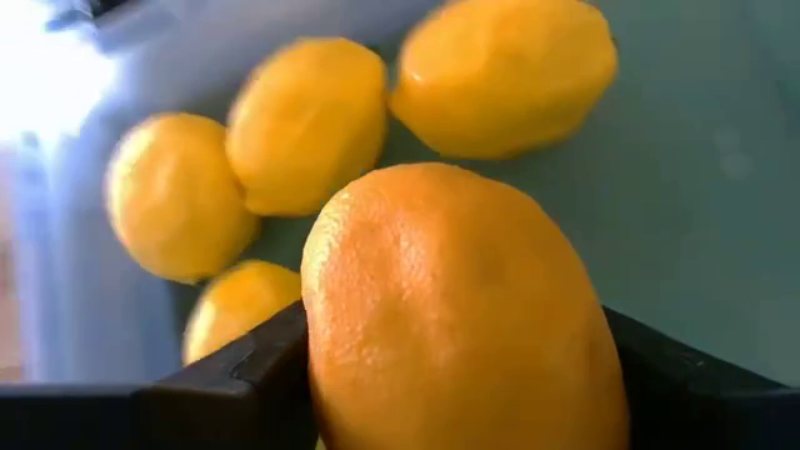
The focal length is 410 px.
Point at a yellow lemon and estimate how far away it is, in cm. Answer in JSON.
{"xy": [306, 120], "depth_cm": 13.5}
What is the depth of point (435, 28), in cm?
12.5
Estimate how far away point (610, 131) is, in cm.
15.0
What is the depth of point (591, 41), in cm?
11.5
